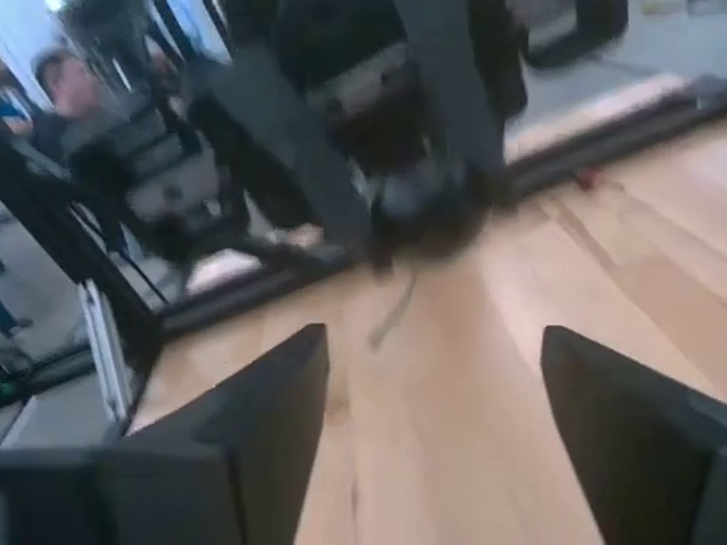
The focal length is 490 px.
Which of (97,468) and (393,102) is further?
(393,102)

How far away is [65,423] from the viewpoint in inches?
21.98

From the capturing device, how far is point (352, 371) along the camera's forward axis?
17.40 inches

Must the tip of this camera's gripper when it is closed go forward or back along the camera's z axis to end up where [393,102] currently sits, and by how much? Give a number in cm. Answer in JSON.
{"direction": "forward", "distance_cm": 6.4}

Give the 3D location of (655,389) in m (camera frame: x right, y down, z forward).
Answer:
(0.044, 0.018, 0.071)

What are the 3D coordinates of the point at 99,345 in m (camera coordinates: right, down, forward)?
(-0.283, 0.079, 0.545)

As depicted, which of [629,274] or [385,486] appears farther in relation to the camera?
[629,274]

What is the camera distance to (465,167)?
0.336 feet

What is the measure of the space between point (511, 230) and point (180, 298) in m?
0.421

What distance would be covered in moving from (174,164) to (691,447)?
0.164 m

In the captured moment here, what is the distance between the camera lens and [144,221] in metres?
0.177

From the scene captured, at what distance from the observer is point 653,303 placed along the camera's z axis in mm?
358

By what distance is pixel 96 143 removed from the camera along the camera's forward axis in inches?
6.31

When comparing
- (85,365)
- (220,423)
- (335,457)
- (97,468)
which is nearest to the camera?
(97,468)

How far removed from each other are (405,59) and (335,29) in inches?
0.95

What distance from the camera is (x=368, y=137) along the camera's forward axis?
0.587 ft

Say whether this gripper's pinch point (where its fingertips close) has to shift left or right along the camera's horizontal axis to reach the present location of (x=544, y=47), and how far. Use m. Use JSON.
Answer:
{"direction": "right", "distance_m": 0.048}

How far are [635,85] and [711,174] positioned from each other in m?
0.287

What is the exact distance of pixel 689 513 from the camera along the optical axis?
0.059m

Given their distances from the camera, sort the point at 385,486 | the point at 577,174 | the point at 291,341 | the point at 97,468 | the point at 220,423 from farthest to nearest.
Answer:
the point at 577,174 → the point at 385,486 → the point at 291,341 → the point at 220,423 → the point at 97,468

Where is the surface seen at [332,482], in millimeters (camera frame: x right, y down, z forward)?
(-22, 150, 352)

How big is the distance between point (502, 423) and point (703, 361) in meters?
0.138

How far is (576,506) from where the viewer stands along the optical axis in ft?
0.876

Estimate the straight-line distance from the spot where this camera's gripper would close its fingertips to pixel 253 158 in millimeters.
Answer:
87

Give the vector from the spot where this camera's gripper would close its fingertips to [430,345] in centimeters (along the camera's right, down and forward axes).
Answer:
(4.1, 4.6, 31.8)

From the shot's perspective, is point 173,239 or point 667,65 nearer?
point 173,239
